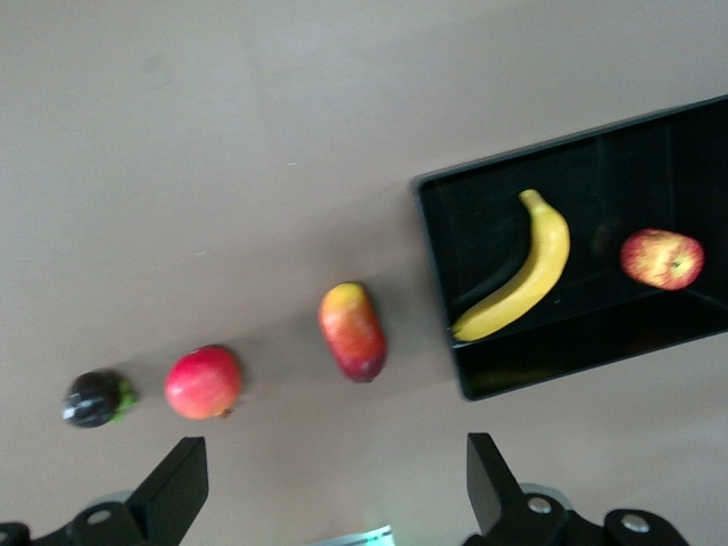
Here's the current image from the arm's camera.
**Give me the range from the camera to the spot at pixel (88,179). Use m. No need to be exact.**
0.46 metres

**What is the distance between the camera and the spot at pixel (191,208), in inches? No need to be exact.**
19 inches

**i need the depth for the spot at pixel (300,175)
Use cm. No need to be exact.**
48 centimetres

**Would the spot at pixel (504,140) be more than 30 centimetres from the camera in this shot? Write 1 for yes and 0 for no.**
1

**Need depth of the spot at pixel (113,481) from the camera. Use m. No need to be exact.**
0.58 metres

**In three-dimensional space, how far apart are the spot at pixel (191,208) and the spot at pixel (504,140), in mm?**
351 millimetres

